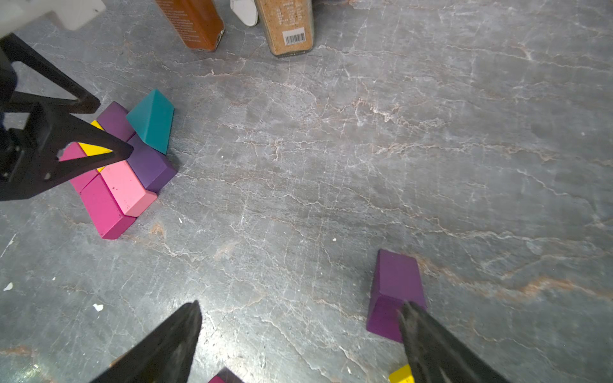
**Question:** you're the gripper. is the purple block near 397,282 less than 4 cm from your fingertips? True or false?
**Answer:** False.

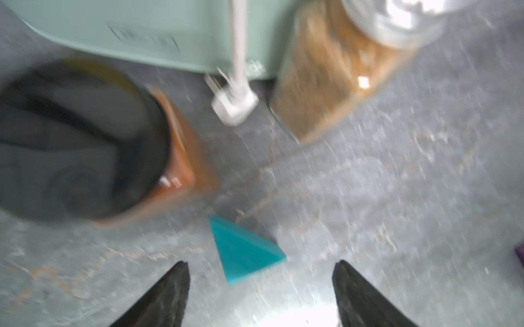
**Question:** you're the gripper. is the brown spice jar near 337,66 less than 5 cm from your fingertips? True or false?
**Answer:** False.

